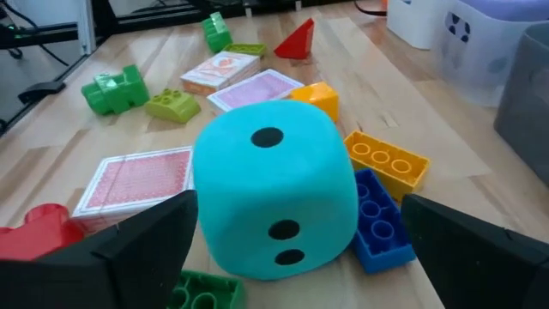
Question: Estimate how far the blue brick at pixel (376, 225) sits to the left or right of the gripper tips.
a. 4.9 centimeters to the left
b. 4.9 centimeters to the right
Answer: b. 4.9 centimeters to the right

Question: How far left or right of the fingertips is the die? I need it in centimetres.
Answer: 1.1 centimeters to the left

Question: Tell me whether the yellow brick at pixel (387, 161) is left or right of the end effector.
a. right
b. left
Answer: a. right

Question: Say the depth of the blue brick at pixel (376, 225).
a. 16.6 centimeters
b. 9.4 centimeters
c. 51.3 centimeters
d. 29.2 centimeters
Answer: a. 16.6 centimeters

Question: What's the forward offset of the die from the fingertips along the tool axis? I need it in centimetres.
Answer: 1.1 centimeters

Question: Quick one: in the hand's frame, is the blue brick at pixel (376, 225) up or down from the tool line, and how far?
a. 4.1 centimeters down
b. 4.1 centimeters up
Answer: a. 4.1 centimeters down

